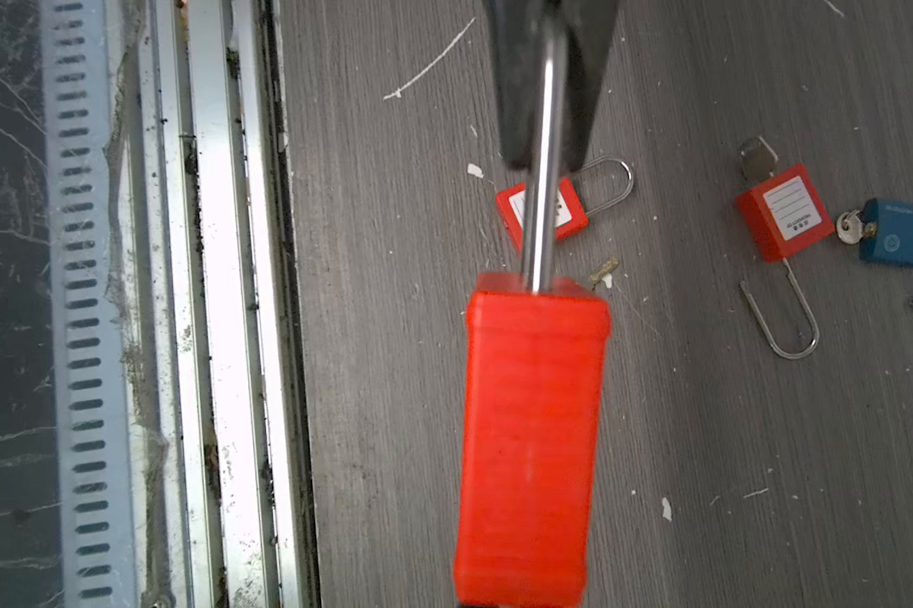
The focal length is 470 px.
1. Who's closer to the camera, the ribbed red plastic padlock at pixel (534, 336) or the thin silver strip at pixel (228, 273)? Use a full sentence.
Depth-wise, of the ribbed red plastic padlock at pixel (534, 336) and the thin silver strip at pixel (228, 273), the nearer is the ribbed red plastic padlock.
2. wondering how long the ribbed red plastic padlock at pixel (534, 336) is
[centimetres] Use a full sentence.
The true length of the ribbed red plastic padlock at pixel (534, 336), not its pixel size, is 4.4 cm.
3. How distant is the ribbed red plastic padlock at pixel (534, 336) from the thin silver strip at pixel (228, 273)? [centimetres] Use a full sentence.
The vector from the thin silver strip at pixel (228, 273) to the ribbed red plastic padlock at pixel (534, 336) has a length of 28.3 cm.
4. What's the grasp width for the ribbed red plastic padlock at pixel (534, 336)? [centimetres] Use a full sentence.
The ribbed red plastic padlock at pixel (534, 336) has a width of 1.9 cm.
